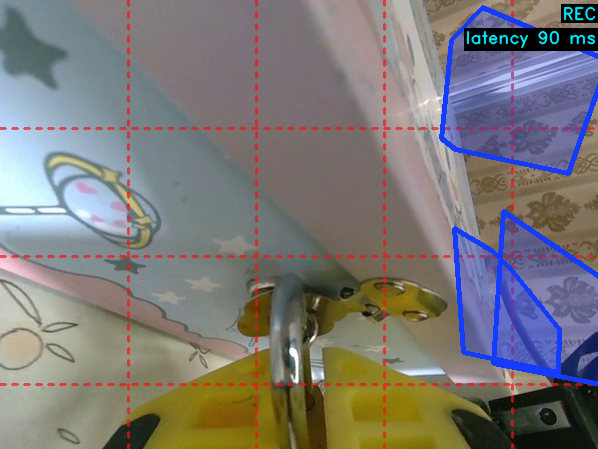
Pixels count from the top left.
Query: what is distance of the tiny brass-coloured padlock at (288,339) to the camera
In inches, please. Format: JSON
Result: {"estimate_in": 2.6}
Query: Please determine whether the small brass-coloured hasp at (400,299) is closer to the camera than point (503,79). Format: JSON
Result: {"estimate": true}
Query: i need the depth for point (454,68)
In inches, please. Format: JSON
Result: {"estimate_in": 27.8}
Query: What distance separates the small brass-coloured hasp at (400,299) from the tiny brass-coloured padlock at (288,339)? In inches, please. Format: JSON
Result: {"estimate_in": 1.0}
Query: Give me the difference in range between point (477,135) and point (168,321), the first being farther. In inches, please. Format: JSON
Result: {"estimate_in": 24.5}
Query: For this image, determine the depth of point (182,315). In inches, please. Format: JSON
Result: {"estimate_in": 4.0}
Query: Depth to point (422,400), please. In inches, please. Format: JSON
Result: {"estimate_in": 2.6}
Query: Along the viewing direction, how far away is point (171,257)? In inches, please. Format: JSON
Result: {"estimate_in": 3.1}
